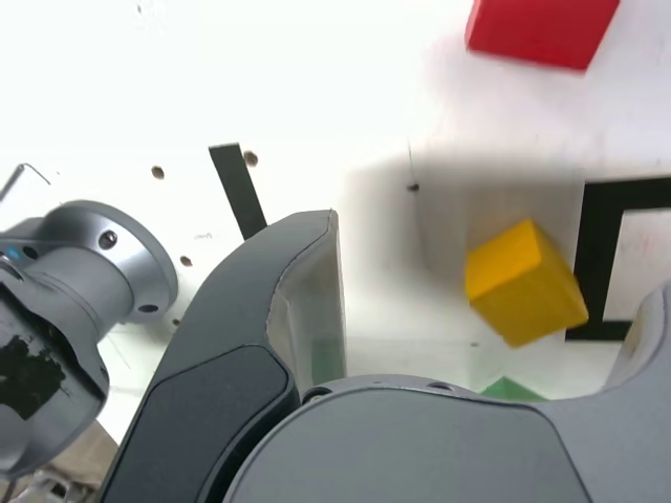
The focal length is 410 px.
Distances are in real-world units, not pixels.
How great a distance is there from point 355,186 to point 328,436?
6.99 inches

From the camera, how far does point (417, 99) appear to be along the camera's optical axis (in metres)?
0.19

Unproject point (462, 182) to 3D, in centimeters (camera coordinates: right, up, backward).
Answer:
(6.6, 3.5, -20.8)

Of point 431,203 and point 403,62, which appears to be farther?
point 431,203

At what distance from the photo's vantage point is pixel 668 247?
20.1cm

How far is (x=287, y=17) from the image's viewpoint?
0.18 metres

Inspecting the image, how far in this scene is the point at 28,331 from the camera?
218 mm

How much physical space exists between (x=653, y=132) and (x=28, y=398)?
0.33m

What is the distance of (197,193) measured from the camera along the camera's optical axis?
0.25 meters

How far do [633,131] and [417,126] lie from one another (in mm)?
92

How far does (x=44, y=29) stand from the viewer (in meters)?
0.21

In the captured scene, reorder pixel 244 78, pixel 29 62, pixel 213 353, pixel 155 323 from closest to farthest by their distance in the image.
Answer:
1. pixel 213 353
2. pixel 244 78
3. pixel 29 62
4. pixel 155 323

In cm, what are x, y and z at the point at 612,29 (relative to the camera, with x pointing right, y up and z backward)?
(10.9, 8.7, -15.8)

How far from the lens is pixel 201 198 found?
252 millimetres

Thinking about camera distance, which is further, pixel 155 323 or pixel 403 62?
pixel 155 323

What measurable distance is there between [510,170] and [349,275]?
111mm

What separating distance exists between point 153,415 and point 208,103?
187 mm

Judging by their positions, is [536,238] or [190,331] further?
[536,238]

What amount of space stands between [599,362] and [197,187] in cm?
27.0

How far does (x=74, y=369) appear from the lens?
9.51 inches

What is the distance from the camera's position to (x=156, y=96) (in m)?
0.22

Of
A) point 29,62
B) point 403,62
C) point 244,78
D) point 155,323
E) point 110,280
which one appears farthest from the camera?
point 155,323

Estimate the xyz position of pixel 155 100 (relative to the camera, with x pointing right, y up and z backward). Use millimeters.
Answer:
(-96, 83, -222)
